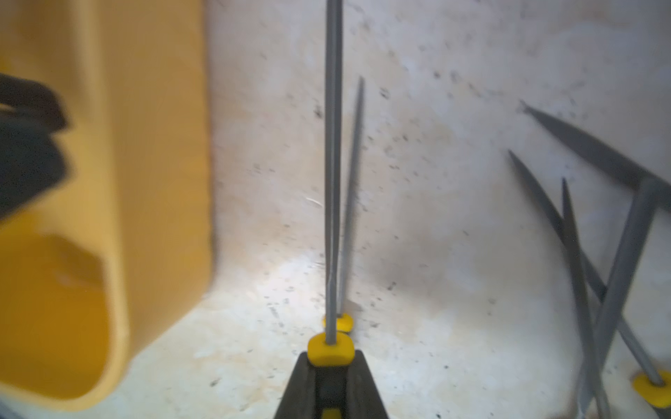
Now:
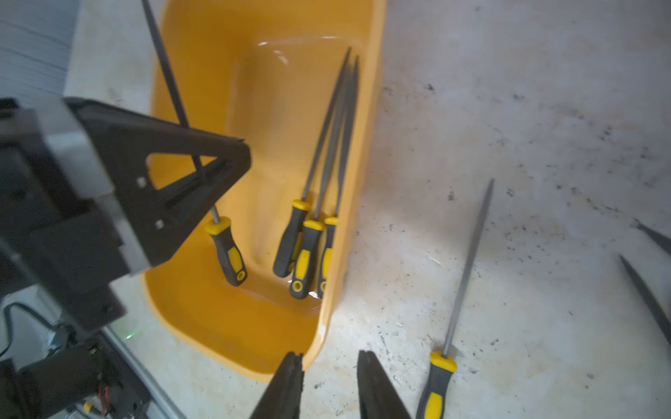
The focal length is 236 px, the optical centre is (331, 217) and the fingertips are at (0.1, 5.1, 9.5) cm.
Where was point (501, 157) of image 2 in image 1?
[368, 46]
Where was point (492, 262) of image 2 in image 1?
[376, 189]
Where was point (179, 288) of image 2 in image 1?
out of view
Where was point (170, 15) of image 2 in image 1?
out of view
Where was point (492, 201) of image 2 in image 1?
[366, 109]
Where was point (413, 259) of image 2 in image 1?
[290, 205]
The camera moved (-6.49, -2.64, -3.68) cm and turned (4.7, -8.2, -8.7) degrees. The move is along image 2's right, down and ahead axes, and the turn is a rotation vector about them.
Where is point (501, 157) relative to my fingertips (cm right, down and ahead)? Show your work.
Same point in image 1: (368, 46)
Lens distortion: small
Corrected for the turn = (368, 46) rotated by (-4.7, 8.2, 8.7) degrees = (425, 78)
Disparity in y = 78 - 157 = -79 px
Pixels from centre = 78 - 217 = -139 px
Depth = (focal length * move down - pixels from centre * move ahead) / disparity = (236 * (-2.64) - (-139) * (-3.68)) / (-79) = (-623.04 - 511.52) / (-79) = -1134.56 / (-79) = 14.4 cm
Right of the camera ~ 10.4 cm
Down from the camera ~ -3.5 cm
Offset = (right, down, depth) - fingertips = (10.4, -3.5, 14.4) - (0.1, 5.1, 9.5) = (10.3, -8.6, 4.9) cm
Would closing now pinch that exact spot? no
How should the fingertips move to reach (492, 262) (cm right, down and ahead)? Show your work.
Same point in image 1: (376, 189)
Lens distortion: small
Corrected for the turn = (376, 189) rotated by (-4.7, 8.2, 8.7) degrees = (414, 218)
Disparity in x = 414 - 492 = -78 px
Pixels from centre = 414 - 331 = 83 px
Depth = (focal length * move right - pixels from centre * move ahead) / disparity = (236 * (-6.49) - 83 * (-3.68)) / (-78) = (-1531.64 - (-305.44)) / (-78) = -1226.2 / (-78) = 15.7 cm
Right of the camera ~ 10.8 cm
Down from the camera ~ 2.8 cm
Offset = (right, down, depth) - fingertips = (10.8, 2.8, 15.7) - (0.1, 5.1, 9.5) = (10.7, -2.3, 6.2) cm
Would closing now pinch that exact spot? no
